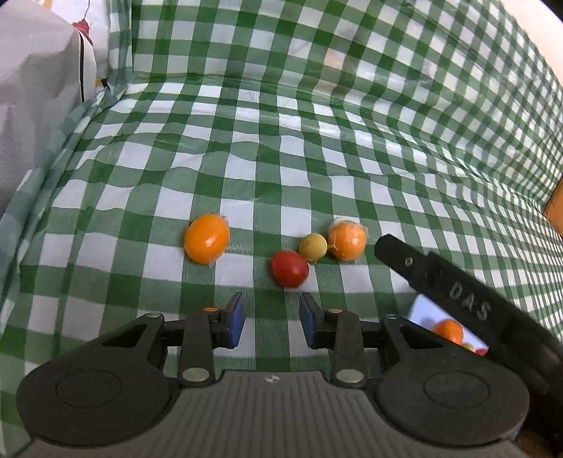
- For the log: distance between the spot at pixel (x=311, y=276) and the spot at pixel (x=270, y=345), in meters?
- about 0.079 meters
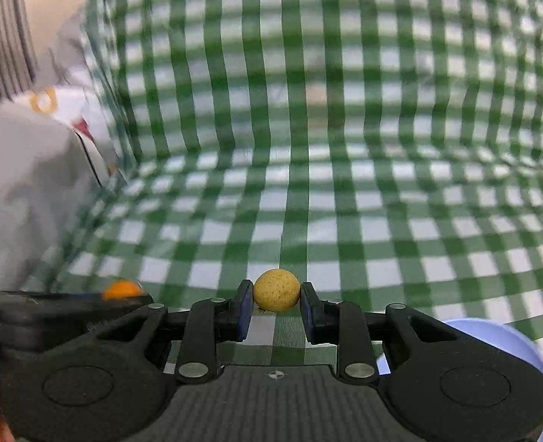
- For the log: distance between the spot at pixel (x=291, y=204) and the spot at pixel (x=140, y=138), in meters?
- about 0.320 meters
